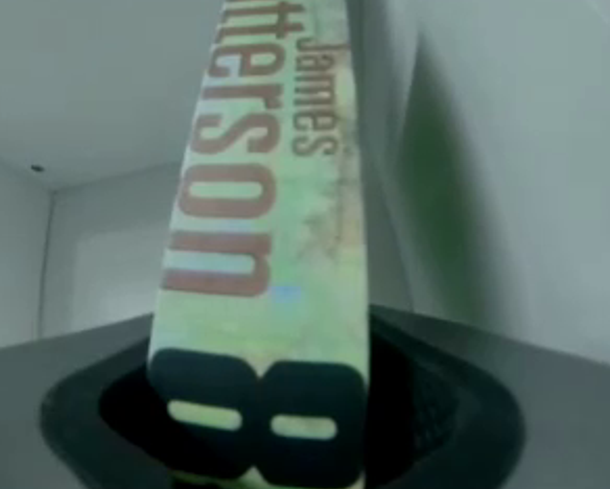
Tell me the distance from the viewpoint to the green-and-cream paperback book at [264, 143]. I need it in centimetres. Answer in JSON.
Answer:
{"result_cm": 7.9}
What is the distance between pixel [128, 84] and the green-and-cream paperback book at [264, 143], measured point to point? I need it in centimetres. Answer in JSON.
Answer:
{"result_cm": 17.6}
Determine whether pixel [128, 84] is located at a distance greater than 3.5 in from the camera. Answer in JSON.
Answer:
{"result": true}
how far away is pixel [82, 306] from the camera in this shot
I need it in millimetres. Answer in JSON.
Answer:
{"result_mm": 290}
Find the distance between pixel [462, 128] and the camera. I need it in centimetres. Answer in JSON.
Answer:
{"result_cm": 9.4}
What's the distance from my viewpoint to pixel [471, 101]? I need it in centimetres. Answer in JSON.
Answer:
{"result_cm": 8.3}
